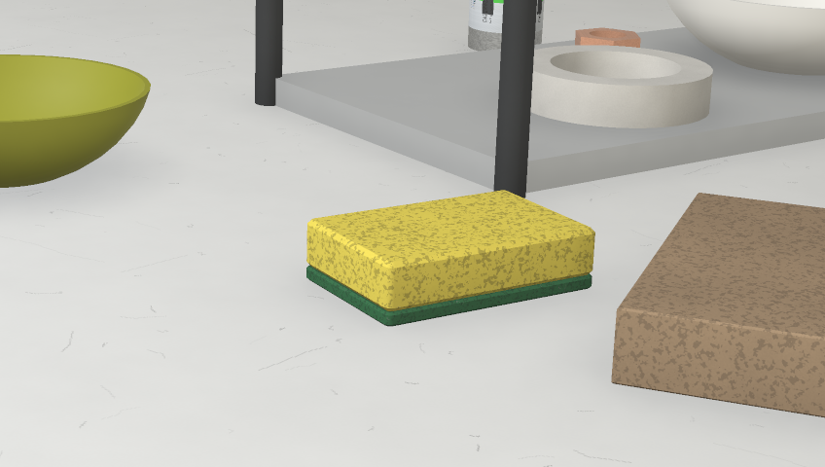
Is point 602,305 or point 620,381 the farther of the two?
point 602,305

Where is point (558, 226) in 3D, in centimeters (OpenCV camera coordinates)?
(6.2, -0.3, 72.7)

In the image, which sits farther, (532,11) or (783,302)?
(532,11)

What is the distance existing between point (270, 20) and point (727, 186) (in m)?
0.296

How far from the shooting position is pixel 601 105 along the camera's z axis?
938 millimetres

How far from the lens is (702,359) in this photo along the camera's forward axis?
0.617 m

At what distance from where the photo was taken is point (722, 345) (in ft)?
2.011

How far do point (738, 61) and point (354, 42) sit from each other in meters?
0.285

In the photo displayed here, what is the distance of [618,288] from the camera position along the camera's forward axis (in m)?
0.735

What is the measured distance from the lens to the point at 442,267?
685 millimetres

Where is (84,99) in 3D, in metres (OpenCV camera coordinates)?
(-0.178, -0.073, 0.924)

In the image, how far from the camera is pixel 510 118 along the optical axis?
0.844 meters

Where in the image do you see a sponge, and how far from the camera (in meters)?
[448, 256], 0.686 meters

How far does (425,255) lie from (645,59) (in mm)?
377

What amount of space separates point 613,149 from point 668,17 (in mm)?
496

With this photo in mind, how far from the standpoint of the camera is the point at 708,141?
943 millimetres

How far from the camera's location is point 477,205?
2.466 feet

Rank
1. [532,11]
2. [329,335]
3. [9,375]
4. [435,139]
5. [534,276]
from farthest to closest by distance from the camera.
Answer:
[435,139] > [532,11] > [534,276] > [329,335] > [9,375]
